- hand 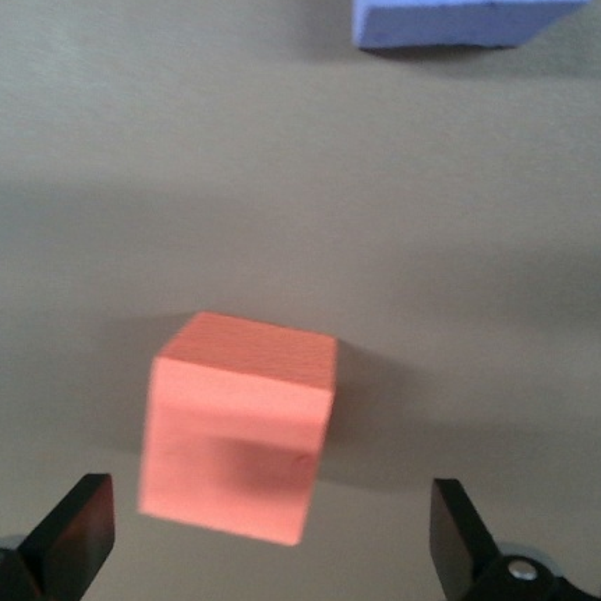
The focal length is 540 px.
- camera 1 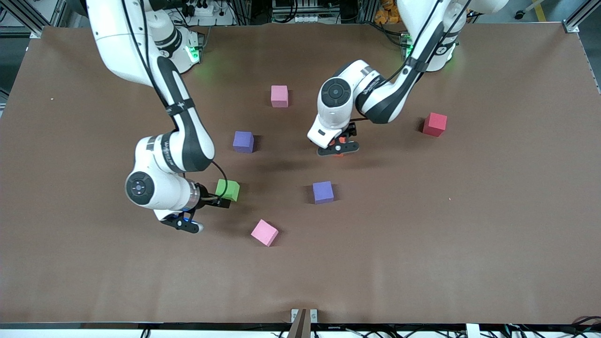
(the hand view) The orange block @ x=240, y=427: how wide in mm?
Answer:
59 mm
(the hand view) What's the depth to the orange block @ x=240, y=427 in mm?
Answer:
179 mm
